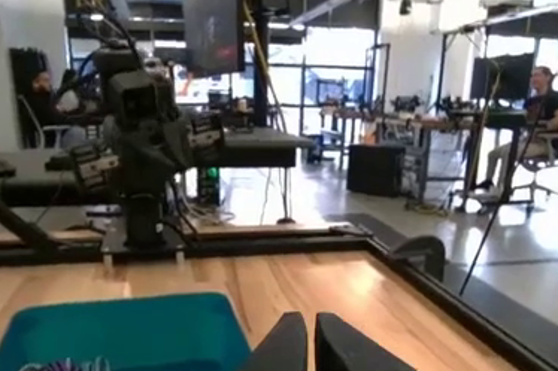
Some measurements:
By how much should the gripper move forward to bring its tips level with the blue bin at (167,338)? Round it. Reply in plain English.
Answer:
Roughly 13in ahead of the tips.
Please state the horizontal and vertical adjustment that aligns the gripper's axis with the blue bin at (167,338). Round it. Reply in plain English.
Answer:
You'd move 4in left and 8in down.
